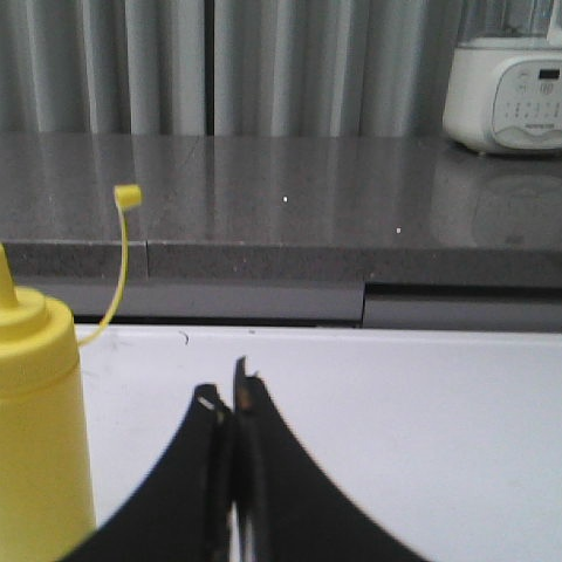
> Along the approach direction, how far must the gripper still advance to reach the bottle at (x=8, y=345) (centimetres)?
13.3 cm
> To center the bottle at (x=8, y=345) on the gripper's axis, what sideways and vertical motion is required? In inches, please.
left by 3.9 in, down by 2.1 in
